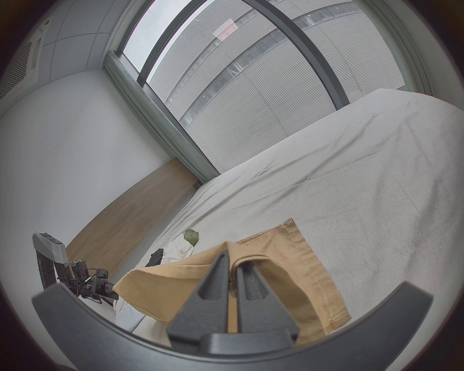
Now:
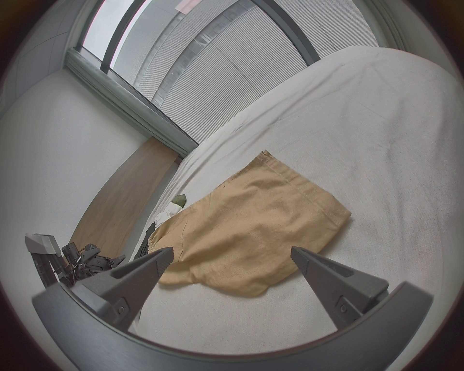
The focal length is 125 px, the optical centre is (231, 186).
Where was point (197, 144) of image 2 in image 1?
[218, 173]
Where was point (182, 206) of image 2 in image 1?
[193, 246]
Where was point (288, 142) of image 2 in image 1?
[316, 215]
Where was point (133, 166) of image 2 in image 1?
[151, 183]
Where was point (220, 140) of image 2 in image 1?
[242, 179]
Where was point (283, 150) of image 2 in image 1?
[310, 224]
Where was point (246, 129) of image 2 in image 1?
[271, 177]
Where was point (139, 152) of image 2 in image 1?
[160, 170]
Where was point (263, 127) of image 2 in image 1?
[290, 182]
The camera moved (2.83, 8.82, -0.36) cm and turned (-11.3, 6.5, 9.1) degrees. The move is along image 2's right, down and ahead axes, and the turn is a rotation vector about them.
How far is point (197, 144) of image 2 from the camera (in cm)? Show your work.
In image 1: (218, 173)
Lens distortion: small
Corrected for the turn = (218, 173) rotated by (11.3, -6.5, -9.1) degrees = (199, 150)
Disparity in y = 150 - 144 = 6 px, too small to triangulate
Depth by eye ~ 133.7 cm
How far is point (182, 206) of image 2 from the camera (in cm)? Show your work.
In image 1: (193, 246)
Lens distortion: too large to triangulate
Depth by eye ~ 51.5 cm
